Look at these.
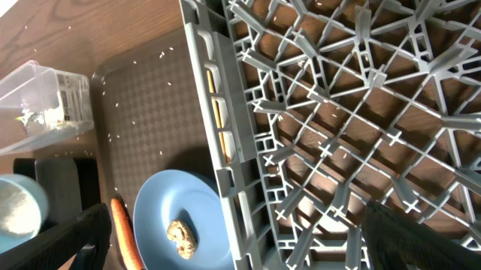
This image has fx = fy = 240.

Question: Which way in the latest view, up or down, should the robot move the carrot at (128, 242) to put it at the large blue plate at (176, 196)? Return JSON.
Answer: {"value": "up"}

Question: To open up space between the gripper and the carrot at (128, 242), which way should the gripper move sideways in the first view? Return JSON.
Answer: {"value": "right"}

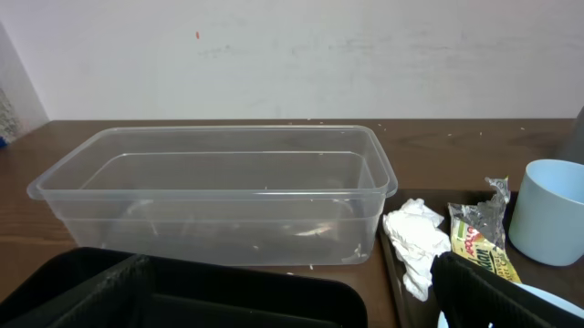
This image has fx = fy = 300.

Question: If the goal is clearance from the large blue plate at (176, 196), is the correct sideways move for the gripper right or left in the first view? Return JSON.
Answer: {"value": "right"}

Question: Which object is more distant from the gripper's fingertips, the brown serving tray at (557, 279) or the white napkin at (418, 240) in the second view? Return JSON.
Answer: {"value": "brown serving tray"}

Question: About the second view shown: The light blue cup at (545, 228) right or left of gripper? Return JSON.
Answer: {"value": "right"}

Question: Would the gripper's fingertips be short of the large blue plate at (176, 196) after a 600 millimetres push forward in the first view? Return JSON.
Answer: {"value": false}

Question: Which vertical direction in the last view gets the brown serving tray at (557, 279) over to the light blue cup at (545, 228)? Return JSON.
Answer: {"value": "up"}

